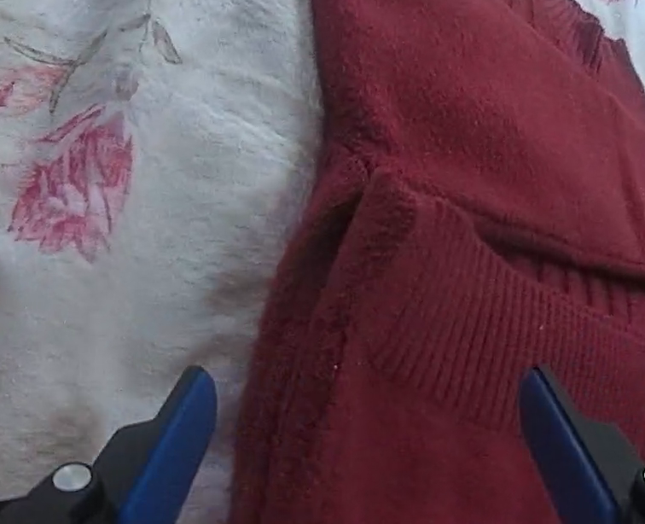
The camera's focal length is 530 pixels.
Q: Relative to the surface at (148, 14), how far back does the surface at (632, 218) sit? Use a full sentence.
A: Taking the surface at (148, 14) as the reference, the surface at (632, 218) is farther away by 12.8 cm.
Q: From the camera, how far is the surface at (66, 475)? Use a full sentence.
A: Along the camera's viewing axis, the surface at (66, 475) is 7.3 cm out.
Q: Give me the direct distance from the surface at (632, 218) to the surface at (148, 14). Use a full sentence.
A: Taking depth into account, the surface at (632, 218) and the surface at (148, 14) are 28.9 cm apart.
Q: the depth at the surface at (620, 268)? Tell me briefly.
A: The surface at (620, 268) is at a depth of 26.7 cm.
Q: Quick one: depth of the surface at (103, 218)? Use a full sentence.
A: From the lens, the surface at (103, 218) is about 13.8 cm away.
